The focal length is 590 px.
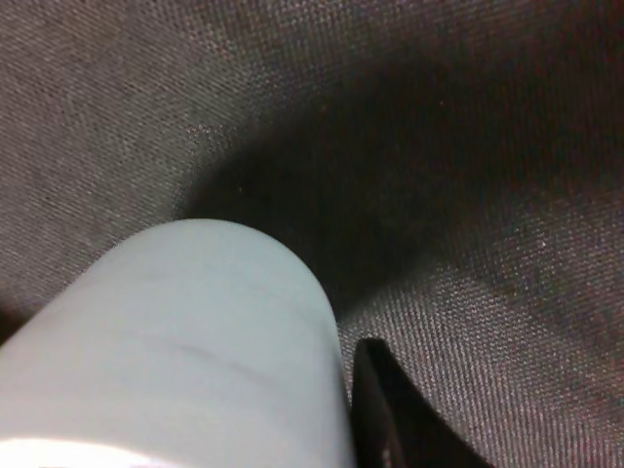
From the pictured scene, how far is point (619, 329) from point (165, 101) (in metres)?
0.156

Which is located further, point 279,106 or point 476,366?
point 476,366

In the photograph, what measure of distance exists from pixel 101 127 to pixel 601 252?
0.153 m

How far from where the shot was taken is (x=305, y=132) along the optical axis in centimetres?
17.0

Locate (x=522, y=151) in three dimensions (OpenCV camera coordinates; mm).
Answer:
(60, -23, 171)

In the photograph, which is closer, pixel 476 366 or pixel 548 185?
pixel 548 185

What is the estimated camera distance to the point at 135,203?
0.179 metres

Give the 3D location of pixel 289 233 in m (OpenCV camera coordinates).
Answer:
(-0.007, 0.001, 0.180)

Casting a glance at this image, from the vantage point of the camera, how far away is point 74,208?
180mm

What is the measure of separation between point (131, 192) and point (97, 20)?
4.8 cm

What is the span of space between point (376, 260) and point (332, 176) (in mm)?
30

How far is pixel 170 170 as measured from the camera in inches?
6.90

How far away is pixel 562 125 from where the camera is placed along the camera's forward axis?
0.551ft

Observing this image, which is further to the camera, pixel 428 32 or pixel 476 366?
pixel 476 366

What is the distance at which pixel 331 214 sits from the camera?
0.178 m

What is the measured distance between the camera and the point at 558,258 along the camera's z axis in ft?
0.599

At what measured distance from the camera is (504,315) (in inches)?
7.41

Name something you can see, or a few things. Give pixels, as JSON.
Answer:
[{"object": "cup", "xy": [186, 341]}]
